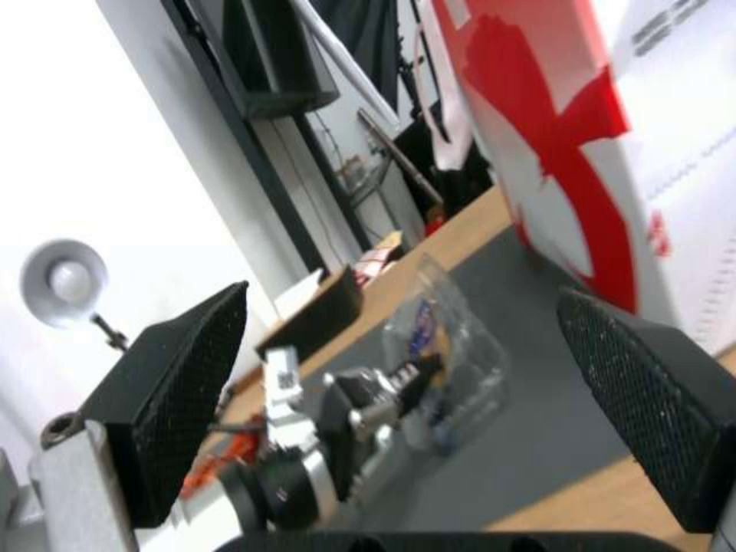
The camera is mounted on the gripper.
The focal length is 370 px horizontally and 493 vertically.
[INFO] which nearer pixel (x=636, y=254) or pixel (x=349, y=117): pixel (x=636, y=254)
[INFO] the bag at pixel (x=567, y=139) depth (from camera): 24.9 centimetres
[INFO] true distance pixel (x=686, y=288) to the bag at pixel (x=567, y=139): 9.9 centimetres
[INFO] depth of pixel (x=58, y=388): 109.4 centimetres
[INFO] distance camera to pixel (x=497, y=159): 39.6 centimetres
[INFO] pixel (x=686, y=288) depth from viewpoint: 22.7 centimetres
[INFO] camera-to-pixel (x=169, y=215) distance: 91.0 centimetres
